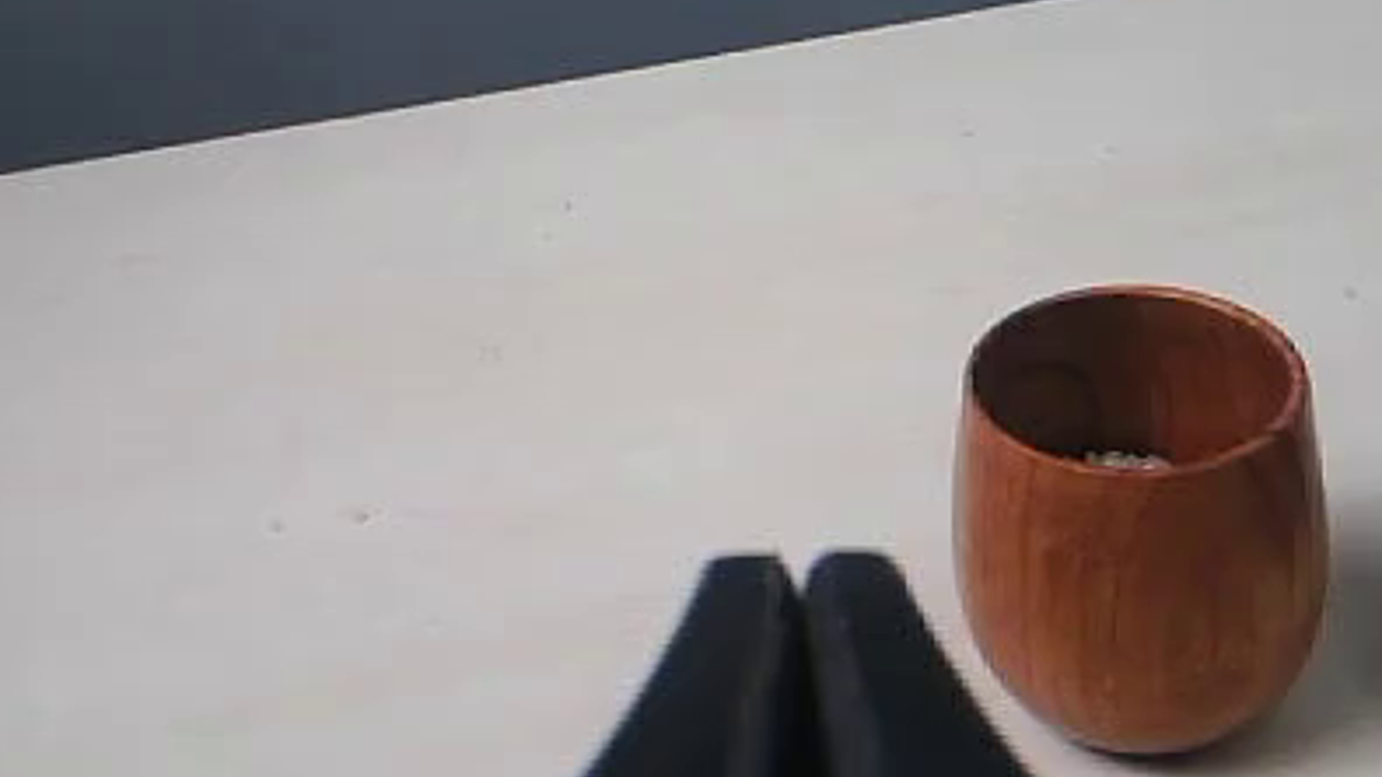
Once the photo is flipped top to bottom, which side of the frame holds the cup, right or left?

right

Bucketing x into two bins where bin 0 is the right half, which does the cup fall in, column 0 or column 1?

column 0

